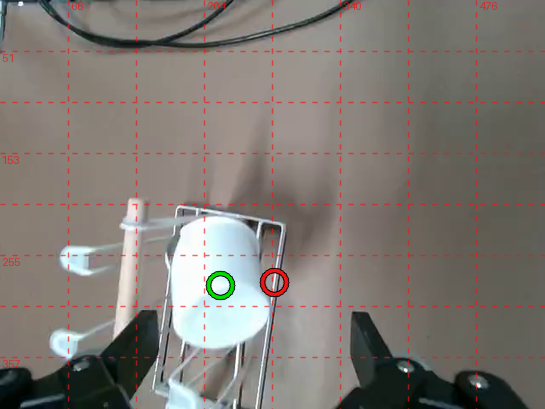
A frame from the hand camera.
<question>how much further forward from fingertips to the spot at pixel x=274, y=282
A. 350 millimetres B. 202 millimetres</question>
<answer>B</answer>
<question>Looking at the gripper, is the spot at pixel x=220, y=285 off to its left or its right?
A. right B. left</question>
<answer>B</answer>
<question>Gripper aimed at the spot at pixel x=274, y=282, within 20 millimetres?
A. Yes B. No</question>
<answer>B</answer>
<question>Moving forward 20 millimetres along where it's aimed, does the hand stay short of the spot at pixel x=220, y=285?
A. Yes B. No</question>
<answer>A</answer>
